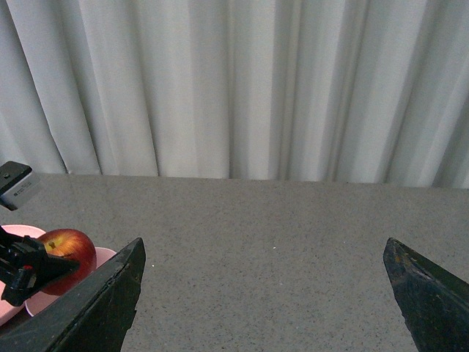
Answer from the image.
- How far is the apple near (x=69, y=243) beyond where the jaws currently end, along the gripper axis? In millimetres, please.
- ~200 mm.
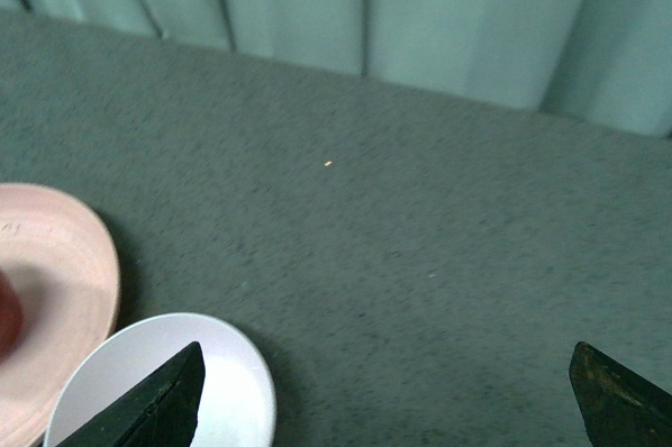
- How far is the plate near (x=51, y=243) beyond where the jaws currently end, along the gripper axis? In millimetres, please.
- ~255 mm.
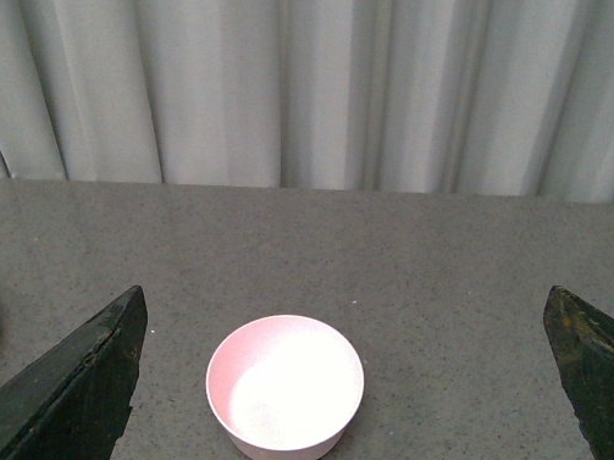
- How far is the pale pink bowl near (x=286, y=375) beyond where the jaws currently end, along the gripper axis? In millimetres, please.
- ~218 mm.
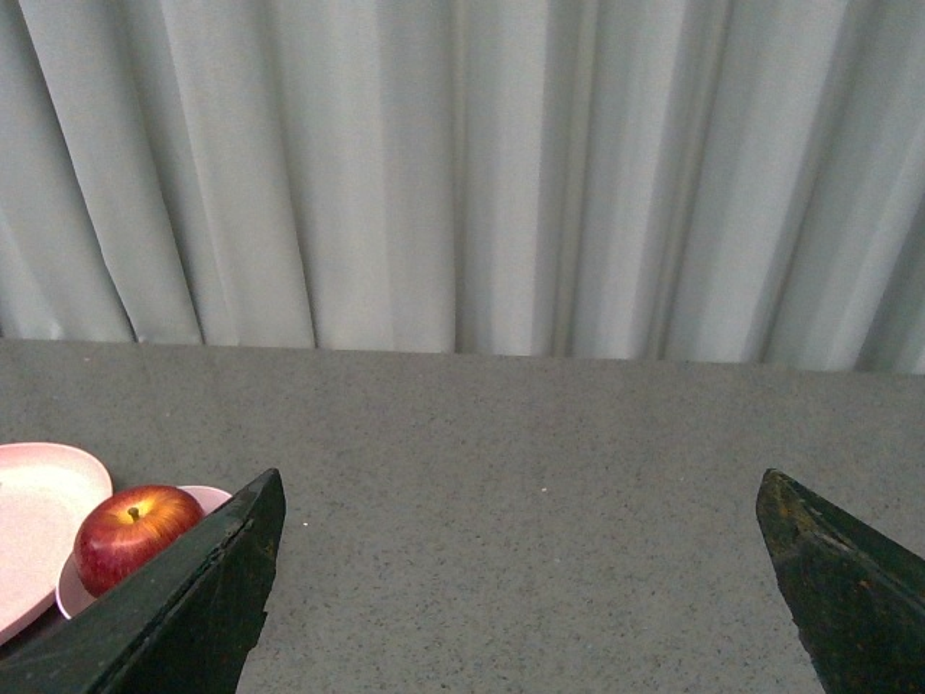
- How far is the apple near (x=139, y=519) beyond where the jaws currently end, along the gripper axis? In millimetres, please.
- ~188 mm.
